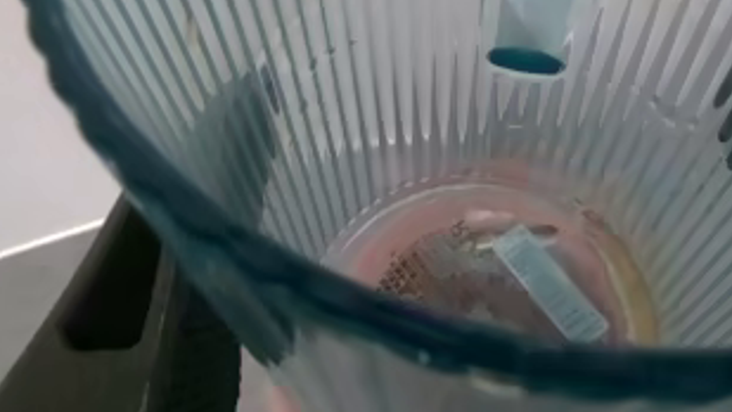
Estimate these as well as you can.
Less than 200 mm from the camera: is that where point (46, 290) is?

nope

How far away from the viewer does point (62, 152) sit?

423 mm

I want to know how far point (15, 252) is from the camera.

499 mm

Distance of point (10, 155) from camera < 500 mm?

yep

the depth at point (79, 382)?

77 mm

How much distance lies between point (5, 8) and point (15, 252), point to point?

205 mm

